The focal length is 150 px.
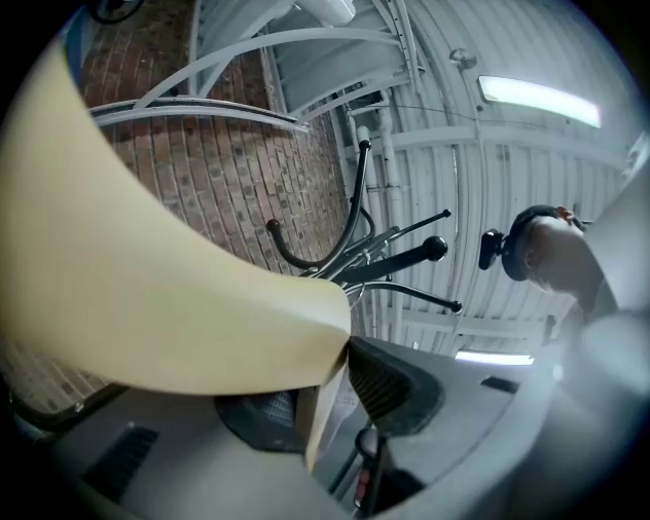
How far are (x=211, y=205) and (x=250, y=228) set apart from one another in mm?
182

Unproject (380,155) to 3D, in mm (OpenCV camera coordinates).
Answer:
(473, -906, 1151)

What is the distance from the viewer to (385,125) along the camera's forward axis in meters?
0.890

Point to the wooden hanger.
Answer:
(150,272)

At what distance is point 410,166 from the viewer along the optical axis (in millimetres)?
1220

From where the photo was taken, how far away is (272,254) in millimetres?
712

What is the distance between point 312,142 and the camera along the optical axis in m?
0.898

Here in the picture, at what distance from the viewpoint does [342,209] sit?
1.286m

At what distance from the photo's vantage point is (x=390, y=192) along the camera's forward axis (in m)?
1.085

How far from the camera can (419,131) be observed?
2.963 feet

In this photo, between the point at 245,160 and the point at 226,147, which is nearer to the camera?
the point at 226,147

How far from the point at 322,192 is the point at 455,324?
203.0 centimetres

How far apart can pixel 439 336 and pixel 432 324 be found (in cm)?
50.5

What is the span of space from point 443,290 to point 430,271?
0.991ft

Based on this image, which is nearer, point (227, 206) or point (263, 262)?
point (227, 206)

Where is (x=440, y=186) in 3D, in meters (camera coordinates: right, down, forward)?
(1.070, -0.686, 1.159)

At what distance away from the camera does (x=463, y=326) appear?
1.362 m

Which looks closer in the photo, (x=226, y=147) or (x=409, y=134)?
(x=226, y=147)
